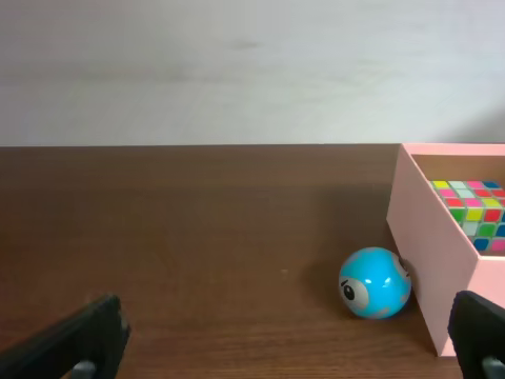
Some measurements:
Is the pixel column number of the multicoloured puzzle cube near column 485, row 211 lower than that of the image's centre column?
No.
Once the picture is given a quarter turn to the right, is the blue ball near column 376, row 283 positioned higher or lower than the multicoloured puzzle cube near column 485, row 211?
Higher.
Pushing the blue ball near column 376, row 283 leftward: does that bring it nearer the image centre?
Yes.
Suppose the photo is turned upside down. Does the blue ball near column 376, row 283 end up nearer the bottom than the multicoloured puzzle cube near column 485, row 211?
No.
